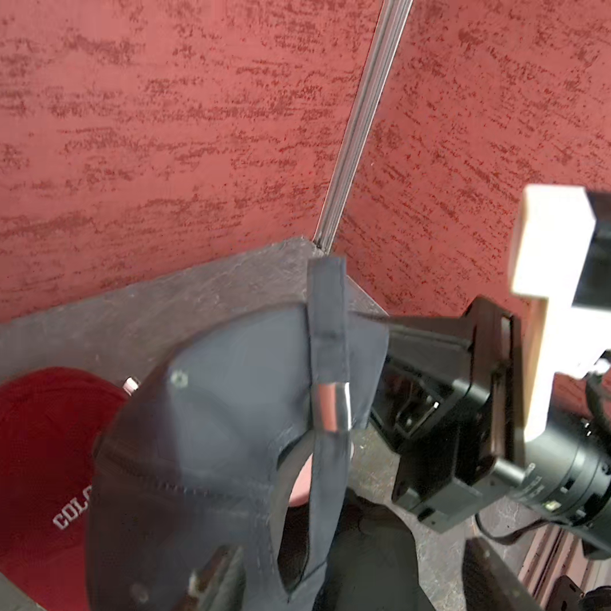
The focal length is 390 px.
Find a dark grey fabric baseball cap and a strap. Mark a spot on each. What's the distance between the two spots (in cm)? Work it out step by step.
Dark grey fabric baseball cap: at (260, 392), depth ≈ 15.4 cm
Strap: at (329, 349), depth ≈ 16.6 cm
Gap in the image plane ≈ 3.1 cm
Depth gap = 16.6 - 15.4 = 1.2 cm
Distance = √(gap in the image plane² + depth gap²) = √(3.1² + 1.2²) = 3.3 cm
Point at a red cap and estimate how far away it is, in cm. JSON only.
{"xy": [8, 468], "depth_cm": 32.9}
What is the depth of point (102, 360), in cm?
53.3
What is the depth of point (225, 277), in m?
0.718
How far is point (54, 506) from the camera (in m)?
0.344
